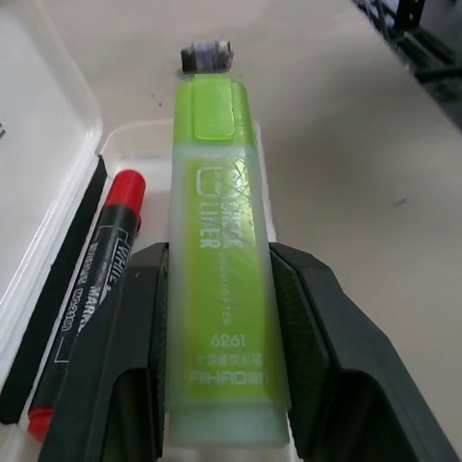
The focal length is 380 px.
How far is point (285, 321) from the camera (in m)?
0.077
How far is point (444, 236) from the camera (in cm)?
16.7
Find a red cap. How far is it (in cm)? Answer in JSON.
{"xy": [40, 416], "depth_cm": 10.9}
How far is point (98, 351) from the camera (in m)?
0.061
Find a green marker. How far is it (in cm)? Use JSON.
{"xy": [226, 382], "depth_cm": 7.3}
